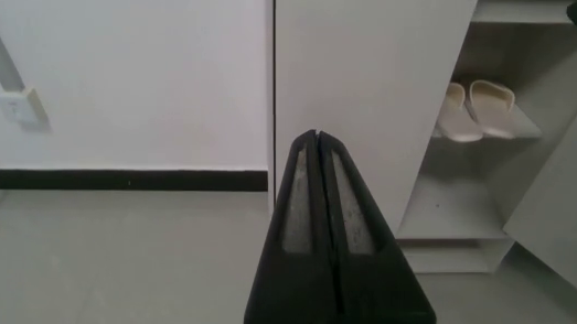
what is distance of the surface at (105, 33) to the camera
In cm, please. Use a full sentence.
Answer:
Seen from the camera, the surface at (105, 33) lies at a depth of 72.5 cm.
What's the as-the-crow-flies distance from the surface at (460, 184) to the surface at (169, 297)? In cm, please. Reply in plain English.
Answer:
Straight-line distance, the surface at (460, 184) to the surface at (169, 297): 70.6 cm.
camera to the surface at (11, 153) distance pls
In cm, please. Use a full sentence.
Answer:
The camera depth at the surface at (11, 153) is 91.9 cm.
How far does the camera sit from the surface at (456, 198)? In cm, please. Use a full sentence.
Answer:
The range from the camera to the surface at (456, 198) is 81.9 cm.
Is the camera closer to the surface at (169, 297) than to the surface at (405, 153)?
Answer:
Nope
